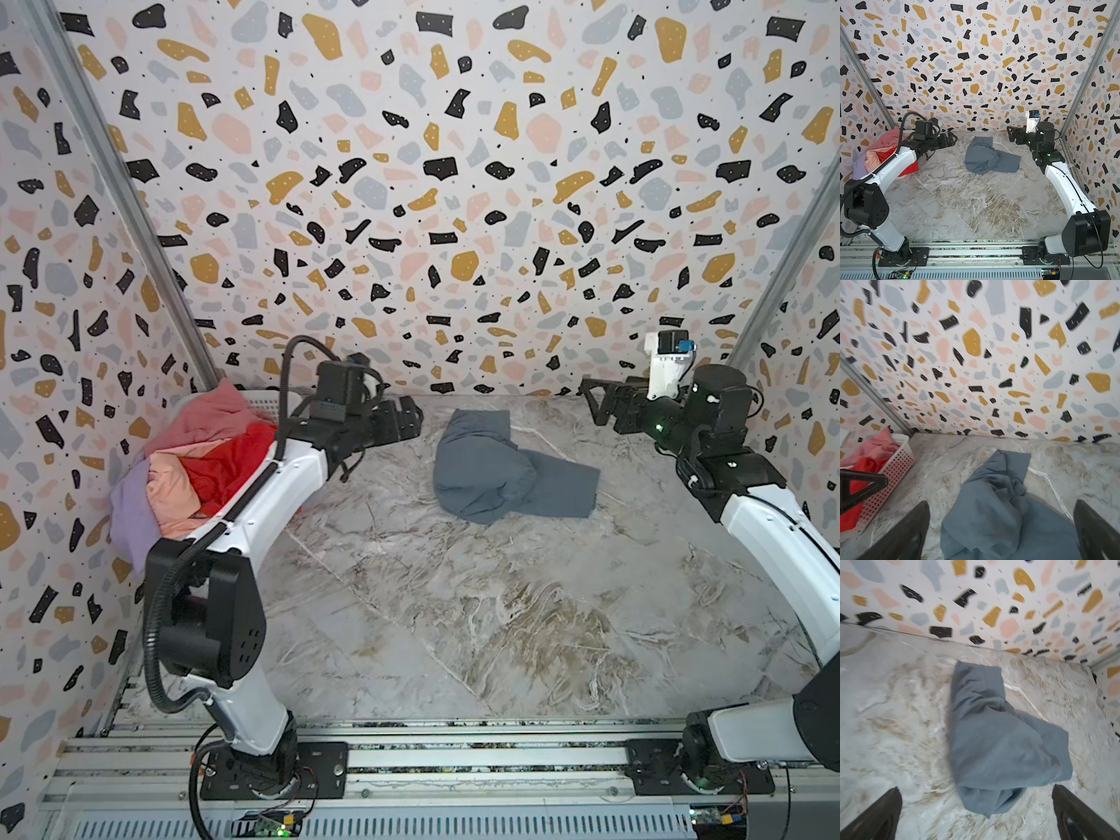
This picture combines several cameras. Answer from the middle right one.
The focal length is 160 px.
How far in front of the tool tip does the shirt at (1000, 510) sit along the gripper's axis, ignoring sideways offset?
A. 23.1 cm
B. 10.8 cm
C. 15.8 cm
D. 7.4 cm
C.

